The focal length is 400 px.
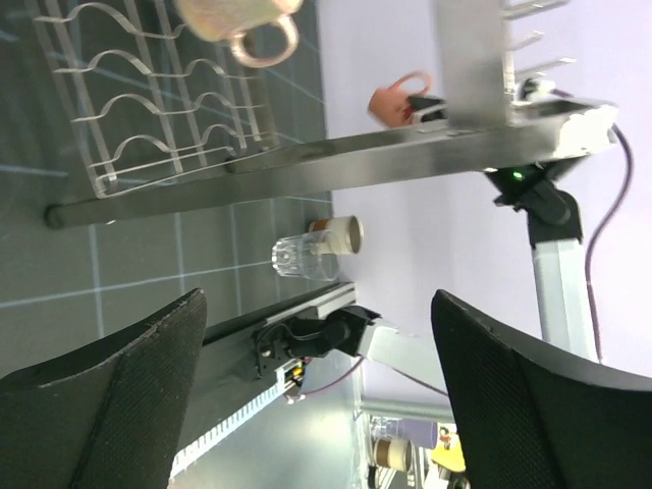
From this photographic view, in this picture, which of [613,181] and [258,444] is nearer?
[258,444]

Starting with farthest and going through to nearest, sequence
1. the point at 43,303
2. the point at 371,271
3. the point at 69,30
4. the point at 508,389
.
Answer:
the point at 371,271, the point at 69,30, the point at 43,303, the point at 508,389

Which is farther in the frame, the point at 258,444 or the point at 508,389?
the point at 258,444

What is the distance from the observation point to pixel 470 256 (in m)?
0.838

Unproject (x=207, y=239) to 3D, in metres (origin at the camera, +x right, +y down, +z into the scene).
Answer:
(-0.156, -0.009, 0.521)

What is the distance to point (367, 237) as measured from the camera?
3.053 feet

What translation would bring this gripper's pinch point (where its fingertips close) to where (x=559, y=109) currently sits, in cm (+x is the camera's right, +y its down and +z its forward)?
(12.8, -9.2, 6.3)

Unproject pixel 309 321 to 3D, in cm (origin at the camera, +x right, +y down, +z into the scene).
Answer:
(-2.9, 12.1, 65.0)

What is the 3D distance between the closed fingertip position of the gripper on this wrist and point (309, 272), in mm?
492

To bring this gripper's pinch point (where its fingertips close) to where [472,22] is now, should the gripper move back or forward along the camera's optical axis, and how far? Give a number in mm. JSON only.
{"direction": "forward", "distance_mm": 30}

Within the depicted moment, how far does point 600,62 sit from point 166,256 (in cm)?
80.6

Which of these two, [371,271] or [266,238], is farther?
[371,271]

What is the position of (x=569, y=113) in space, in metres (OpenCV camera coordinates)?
(0.119, -0.065, 0.194)

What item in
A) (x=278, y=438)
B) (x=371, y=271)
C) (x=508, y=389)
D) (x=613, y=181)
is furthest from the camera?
(x=371, y=271)

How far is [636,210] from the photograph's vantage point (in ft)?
2.334

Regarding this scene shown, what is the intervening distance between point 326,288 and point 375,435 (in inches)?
17.57

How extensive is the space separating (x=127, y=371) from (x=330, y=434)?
31.65 inches

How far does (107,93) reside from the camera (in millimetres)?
401

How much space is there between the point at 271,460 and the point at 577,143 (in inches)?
23.93

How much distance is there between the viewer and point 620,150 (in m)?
0.714

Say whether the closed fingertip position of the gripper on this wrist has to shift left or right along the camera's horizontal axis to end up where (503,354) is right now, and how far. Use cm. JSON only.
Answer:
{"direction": "right", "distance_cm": 4.3}

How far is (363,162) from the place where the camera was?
8.80 inches

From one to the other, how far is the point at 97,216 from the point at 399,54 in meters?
0.755

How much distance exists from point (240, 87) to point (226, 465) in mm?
533

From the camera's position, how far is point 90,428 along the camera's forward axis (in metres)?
0.072

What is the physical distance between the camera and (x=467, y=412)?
11.0cm

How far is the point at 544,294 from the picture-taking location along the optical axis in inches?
19.69
